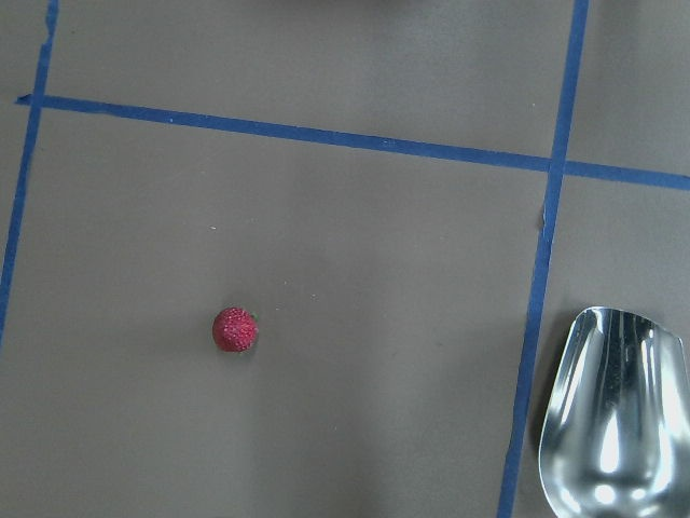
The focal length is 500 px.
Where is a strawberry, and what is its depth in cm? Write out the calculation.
Location: (235, 329)
Edge pixels: (212, 329), (257, 329)
Apparent span = 257 - 212 = 45 px
Real span ≈ 3.0 cm
Depth = focal length * real span / apparent span = 500 * 3.0 / 45 = 33.3 cm
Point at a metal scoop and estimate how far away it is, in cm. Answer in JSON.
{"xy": [615, 447], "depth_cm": 33.1}
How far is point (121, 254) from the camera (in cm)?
38.2
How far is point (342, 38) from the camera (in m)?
0.372
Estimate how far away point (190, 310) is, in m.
0.376
